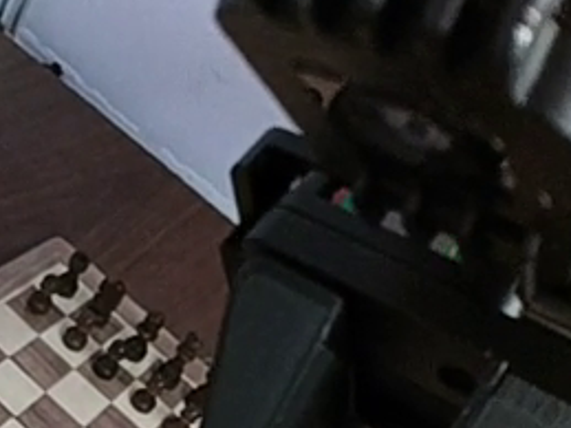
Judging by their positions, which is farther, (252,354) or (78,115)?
(78,115)

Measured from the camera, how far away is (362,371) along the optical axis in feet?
0.454

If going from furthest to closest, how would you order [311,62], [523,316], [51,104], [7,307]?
[51,104] → [7,307] → [523,316] → [311,62]

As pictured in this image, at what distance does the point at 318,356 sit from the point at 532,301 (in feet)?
0.123

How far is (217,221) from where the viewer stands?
686 mm

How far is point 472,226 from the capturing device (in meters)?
0.124

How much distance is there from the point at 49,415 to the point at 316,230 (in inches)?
12.53

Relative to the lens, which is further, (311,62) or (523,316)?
(523,316)

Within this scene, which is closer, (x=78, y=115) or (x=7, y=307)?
(x=7, y=307)

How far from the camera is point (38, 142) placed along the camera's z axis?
62.1 centimetres

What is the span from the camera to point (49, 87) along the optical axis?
698 mm

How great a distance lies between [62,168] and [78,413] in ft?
0.873

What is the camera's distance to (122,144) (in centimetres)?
69.3

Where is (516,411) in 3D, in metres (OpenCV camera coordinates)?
(0.035, 0.029, 0.105)

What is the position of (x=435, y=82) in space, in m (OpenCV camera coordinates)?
(0.014, -0.012, 0.068)

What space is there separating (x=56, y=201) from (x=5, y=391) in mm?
221

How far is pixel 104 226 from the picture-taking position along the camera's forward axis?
589mm

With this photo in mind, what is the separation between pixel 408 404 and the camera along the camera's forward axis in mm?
142

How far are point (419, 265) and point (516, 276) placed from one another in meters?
0.016

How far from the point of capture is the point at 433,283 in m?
0.121

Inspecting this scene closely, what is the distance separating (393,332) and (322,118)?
0.144ft

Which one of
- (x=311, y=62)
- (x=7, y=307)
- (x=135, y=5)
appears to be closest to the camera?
(x=311, y=62)

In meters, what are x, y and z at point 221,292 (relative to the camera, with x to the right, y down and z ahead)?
(-0.053, 0.065, 0.612)
